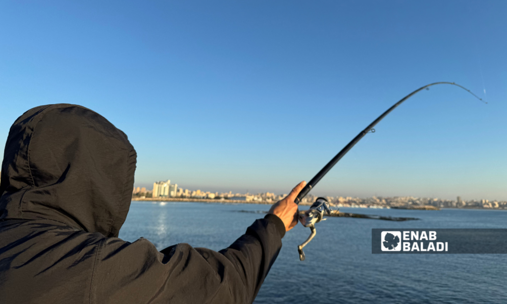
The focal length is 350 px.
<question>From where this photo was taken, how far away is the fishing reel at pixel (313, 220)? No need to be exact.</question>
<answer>About 78cm</answer>
